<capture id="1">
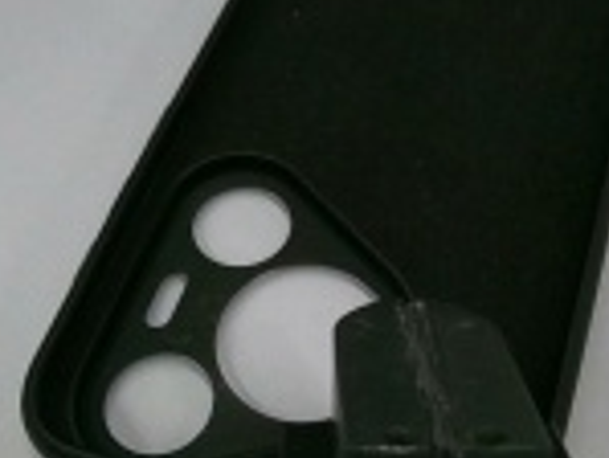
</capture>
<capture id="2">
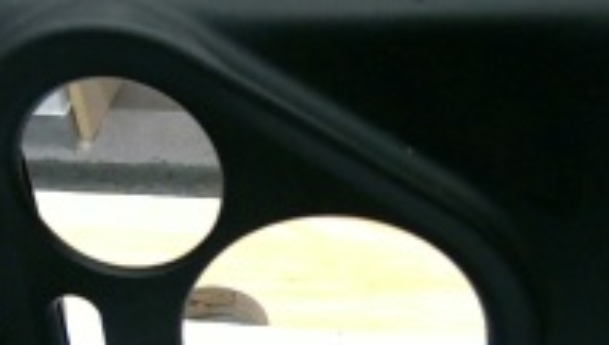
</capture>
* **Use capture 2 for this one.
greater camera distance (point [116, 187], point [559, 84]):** point [116, 187]
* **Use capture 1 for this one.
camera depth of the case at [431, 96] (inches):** 6.8
